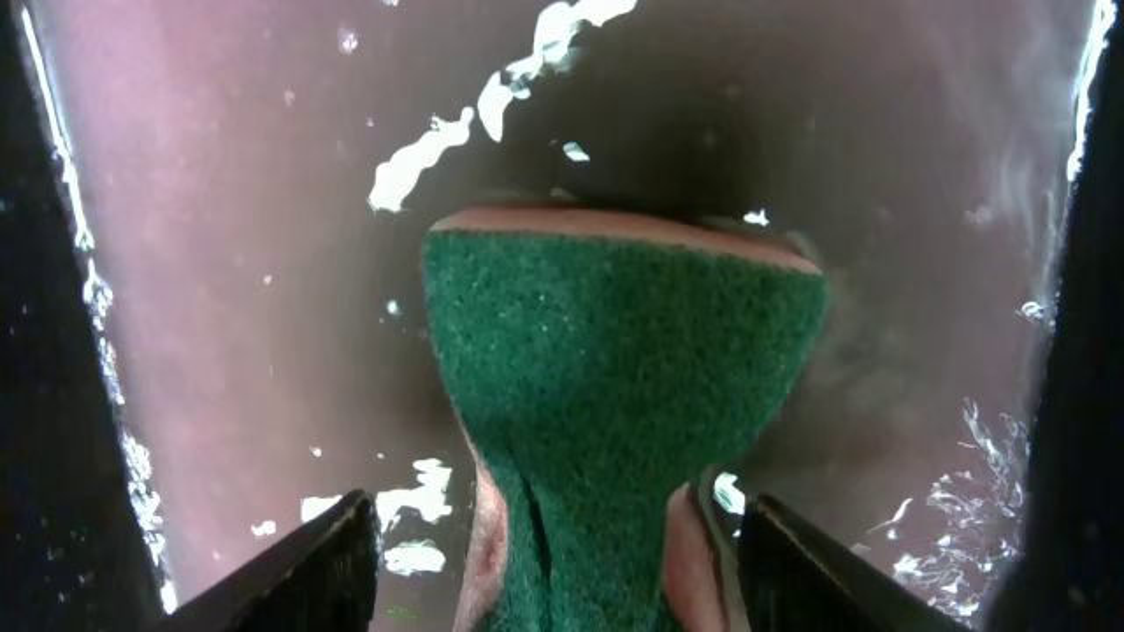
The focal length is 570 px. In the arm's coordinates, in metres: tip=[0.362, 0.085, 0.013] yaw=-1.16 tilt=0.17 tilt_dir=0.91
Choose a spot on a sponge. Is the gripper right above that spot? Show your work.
Sponge: at (626, 323)
Going straight down, the gripper lands at: (555, 522)
Gap right in the image ≈ 0.010 m
Gap up in the image ≈ 0.038 m
Image right, in the arm's axes = (cos(yaw), sin(yaw)) = (cos(-1.16), sin(-1.16)) = (0.399, -0.917)
Image up, in the arm's axes = (-sin(yaw), cos(yaw)) = (0.917, 0.399)
Move = gap right × image right + gap up × image up = 0.010 × (0.399, -0.917) + 0.038 × (0.917, 0.399) = (0.039, 0.006) m
Target = tip + move = (0.362, 0.085) + (0.039, 0.006) = (0.401, 0.091) m
Length of the move = √(0.039² + 0.006²) = 0.039 m
Lined up (within 0.02 m)? 0.039 ≥ 0.02, so no
